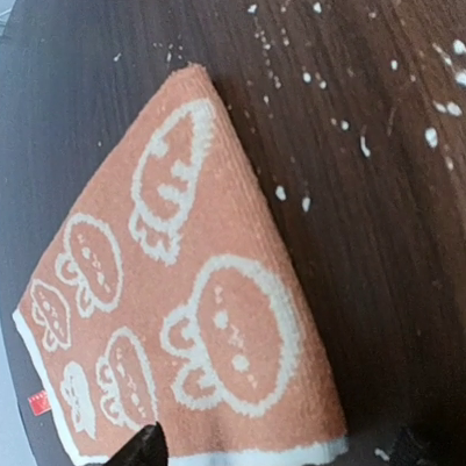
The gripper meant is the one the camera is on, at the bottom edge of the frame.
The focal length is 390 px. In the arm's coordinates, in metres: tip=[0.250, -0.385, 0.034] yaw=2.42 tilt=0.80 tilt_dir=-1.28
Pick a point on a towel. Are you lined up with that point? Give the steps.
Towel: at (164, 310)
Spot straight below the gripper: (297, 439)
Offset right in the image ≈ -0.063 m
Offset up in the image ≈ 0.027 m
Image right, in the arm's axes = (cos(yaw), sin(yaw)) = (cos(2.42), sin(2.42)) = (-0.751, 0.661)
Image up, in the arm's axes = (-sin(yaw), cos(yaw)) = (-0.661, -0.751)
Move = offset right · image right + offset up · image up = -0.063 · (-0.751, 0.661) + 0.027 · (-0.661, -0.751) = (0.029, -0.062) m
Goal = tip + move = (0.250, -0.385) + (0.029, -0.062) = (0.279, -0.447) m
Length of the move = √(0.029² + (-0.062)²) = 0.068 m
Lined up (within 0.02 m)? 0.068 ≥ 0.02, so no
